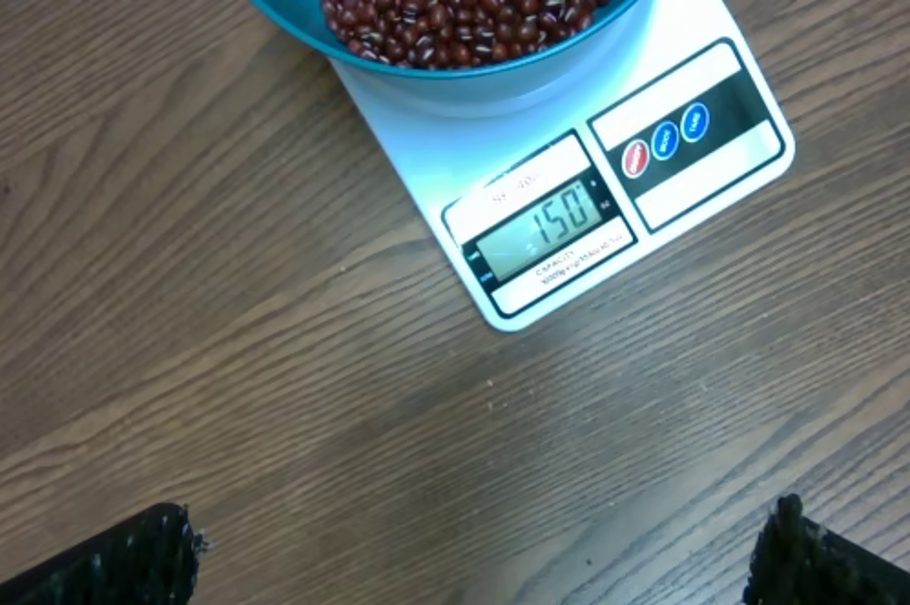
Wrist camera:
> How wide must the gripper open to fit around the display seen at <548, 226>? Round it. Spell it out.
two centimetres
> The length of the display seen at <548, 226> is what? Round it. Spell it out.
five centimetres
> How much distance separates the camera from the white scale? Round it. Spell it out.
twenty-five centimetres
